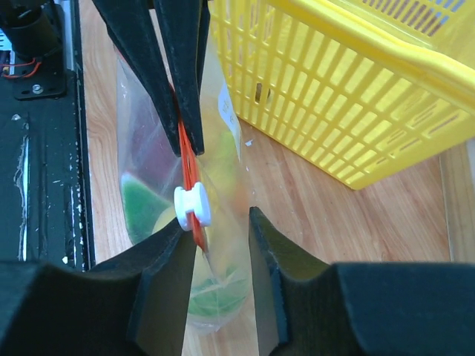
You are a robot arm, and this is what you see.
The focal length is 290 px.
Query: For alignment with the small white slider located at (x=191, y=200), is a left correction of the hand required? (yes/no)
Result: Yes
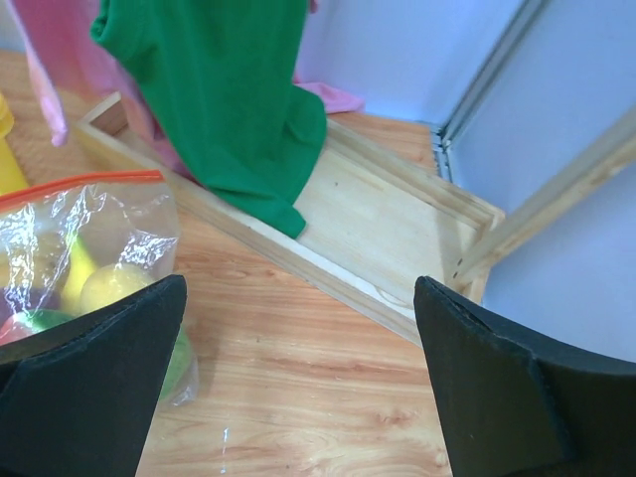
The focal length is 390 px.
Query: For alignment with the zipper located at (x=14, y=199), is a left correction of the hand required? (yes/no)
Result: Yes
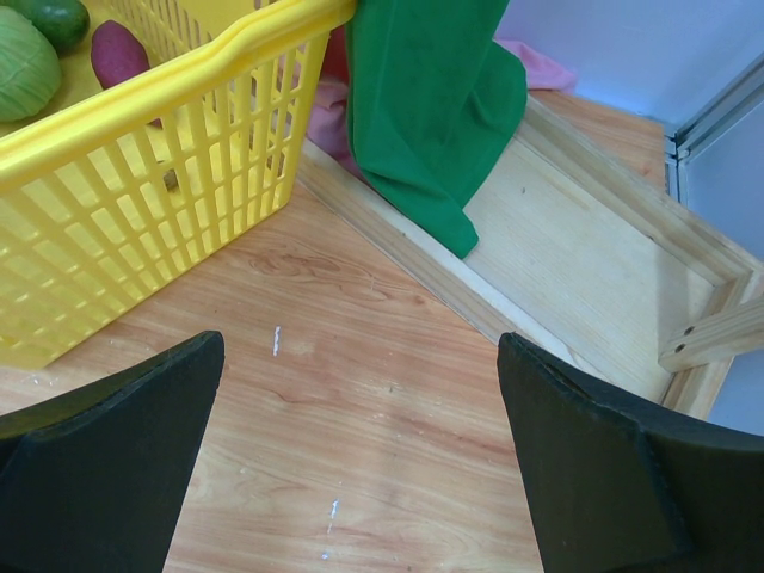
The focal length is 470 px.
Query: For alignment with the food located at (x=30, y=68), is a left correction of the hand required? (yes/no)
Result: Yes
